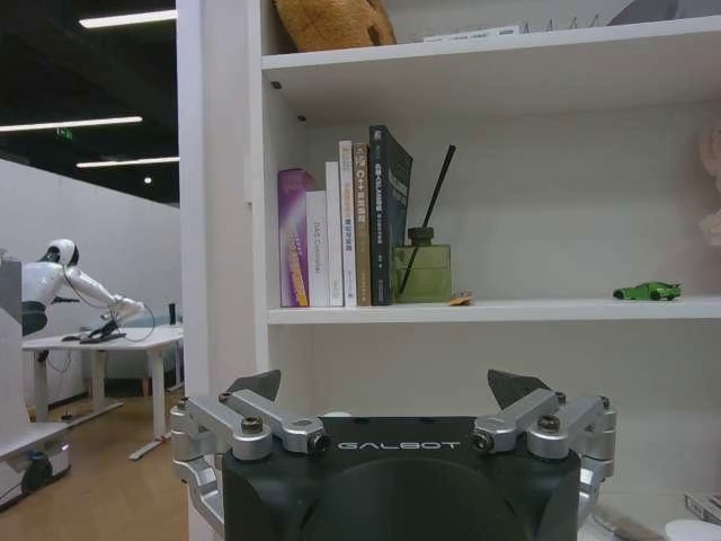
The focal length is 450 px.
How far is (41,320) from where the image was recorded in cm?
255.1

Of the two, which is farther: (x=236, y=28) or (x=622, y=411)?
(x=236, y=28)

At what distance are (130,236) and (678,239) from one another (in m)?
5.092

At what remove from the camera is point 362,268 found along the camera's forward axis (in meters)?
0.636

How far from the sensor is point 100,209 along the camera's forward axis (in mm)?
4441

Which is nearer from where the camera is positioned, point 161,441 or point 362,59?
point 362,59

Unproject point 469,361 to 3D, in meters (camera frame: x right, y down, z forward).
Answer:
(0.192, 0.151, 0.800)

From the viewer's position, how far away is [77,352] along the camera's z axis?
4078 mm

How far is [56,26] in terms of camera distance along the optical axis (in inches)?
158.25

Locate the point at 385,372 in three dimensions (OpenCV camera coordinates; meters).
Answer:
(0.043, 0.176, 0.820)

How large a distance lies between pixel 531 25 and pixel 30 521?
9.352ft

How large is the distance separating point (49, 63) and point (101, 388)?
3.948 metres

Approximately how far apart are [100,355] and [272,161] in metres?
3.827

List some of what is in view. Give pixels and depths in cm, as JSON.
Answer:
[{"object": "tiny green car", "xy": [648, 291], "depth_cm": 59.6}]

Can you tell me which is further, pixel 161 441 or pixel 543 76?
pixel 161 441

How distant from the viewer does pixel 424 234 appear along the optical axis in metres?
0.690

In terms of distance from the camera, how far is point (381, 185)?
63.3 centimetres

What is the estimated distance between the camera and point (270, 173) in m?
0.629
